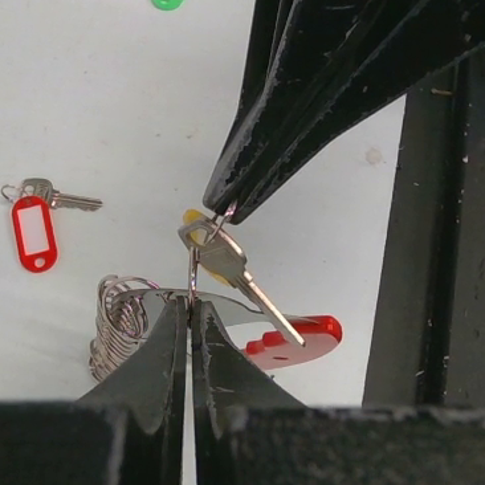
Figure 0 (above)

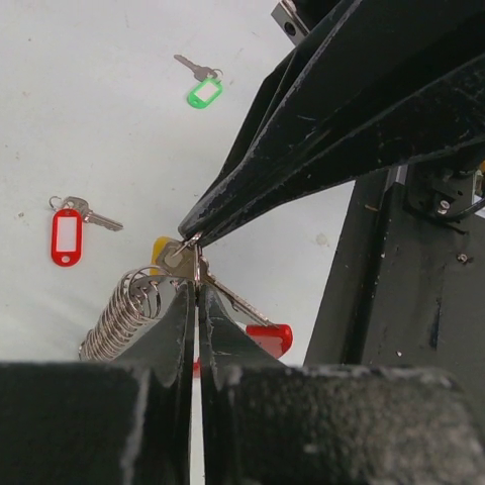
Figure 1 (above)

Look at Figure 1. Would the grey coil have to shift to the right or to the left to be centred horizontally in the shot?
Right.
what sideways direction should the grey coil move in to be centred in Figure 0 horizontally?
Right.
